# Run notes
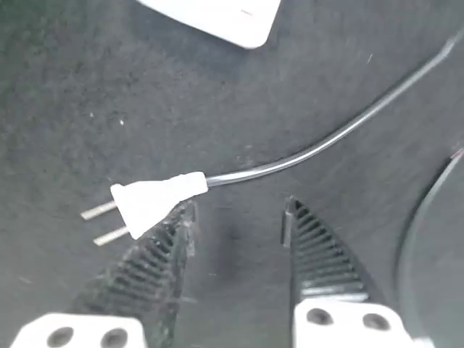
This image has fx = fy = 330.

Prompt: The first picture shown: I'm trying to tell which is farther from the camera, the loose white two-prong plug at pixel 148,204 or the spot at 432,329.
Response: the spot at 432,329

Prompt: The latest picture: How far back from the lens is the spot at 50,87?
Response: 12.8 cm

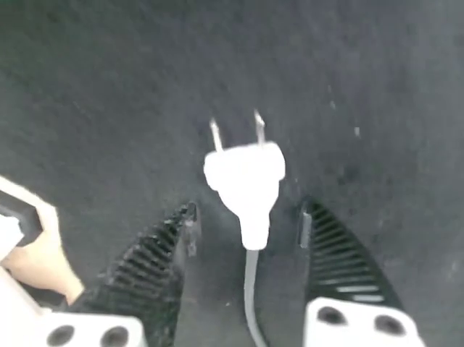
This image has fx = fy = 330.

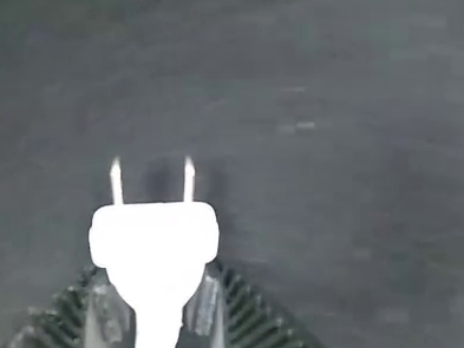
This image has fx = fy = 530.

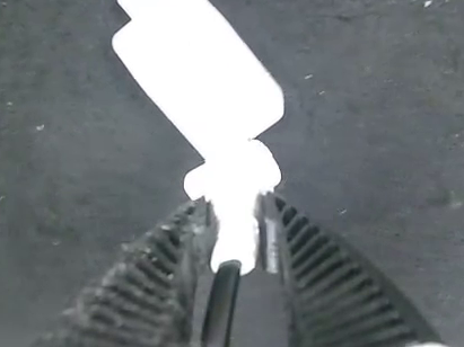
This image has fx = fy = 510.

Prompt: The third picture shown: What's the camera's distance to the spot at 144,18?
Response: 10.3 cm

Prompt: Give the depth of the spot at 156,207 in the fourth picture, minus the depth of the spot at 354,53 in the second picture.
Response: 10.4 cm

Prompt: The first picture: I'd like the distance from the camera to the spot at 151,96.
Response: 13.7 cm

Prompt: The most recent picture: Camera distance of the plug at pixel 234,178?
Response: 14.1 cm

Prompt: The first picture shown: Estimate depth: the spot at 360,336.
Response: 7.2 cm

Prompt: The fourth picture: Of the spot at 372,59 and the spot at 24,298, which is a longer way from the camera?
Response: the spot at 24,298

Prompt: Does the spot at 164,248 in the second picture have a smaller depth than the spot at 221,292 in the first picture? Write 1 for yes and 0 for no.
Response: 1

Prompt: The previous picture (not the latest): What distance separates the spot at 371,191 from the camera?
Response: 12.2 cm

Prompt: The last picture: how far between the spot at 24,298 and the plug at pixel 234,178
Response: 12.3 cm

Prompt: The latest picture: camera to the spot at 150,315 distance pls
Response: 9.3 cm

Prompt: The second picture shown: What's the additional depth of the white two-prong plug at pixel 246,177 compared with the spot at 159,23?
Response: 2.1 cm

